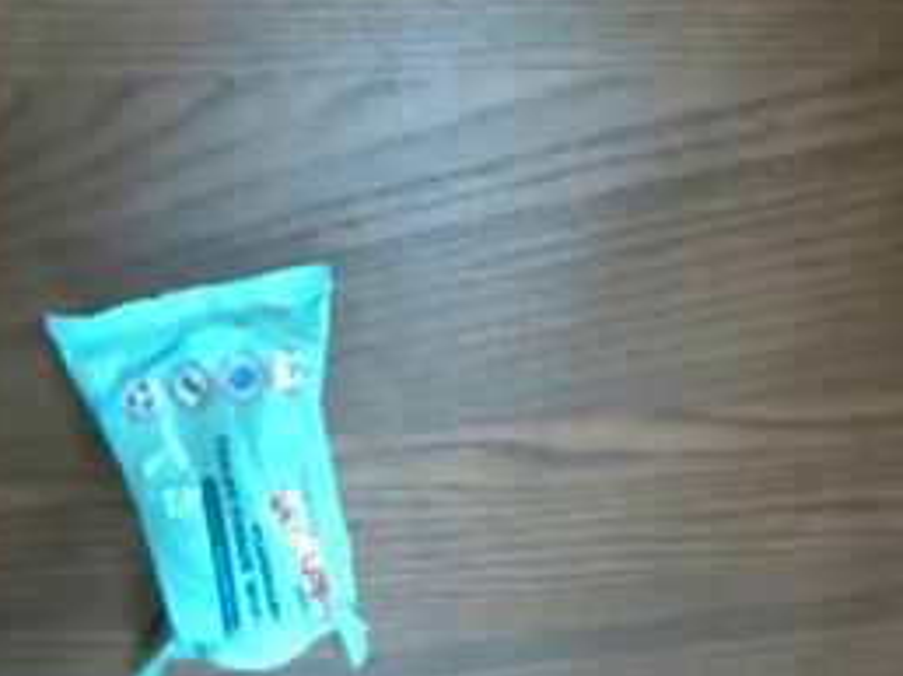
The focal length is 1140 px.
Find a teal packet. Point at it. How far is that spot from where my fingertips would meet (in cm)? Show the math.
Where the fingertips would meet: pixel (455, 574), depth ≈ 9.5 cm
Teal packet: pixel (197, 362), depth ≈ 35.0 cm
Ahead = object depth − fingertip depth = 35.0 − 9.5 = 25.5 cm
Right of the fingertips ≈ -8.2 cm
Down from the fingertips ≈ 2.5 cm
Distance = √(ahead² + right² + down²) = √(25.5² + (-8.2)² + 2.5²) = 26.9 cm
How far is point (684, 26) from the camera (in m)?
0.41
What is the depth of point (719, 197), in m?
0.41
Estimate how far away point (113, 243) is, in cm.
36.6
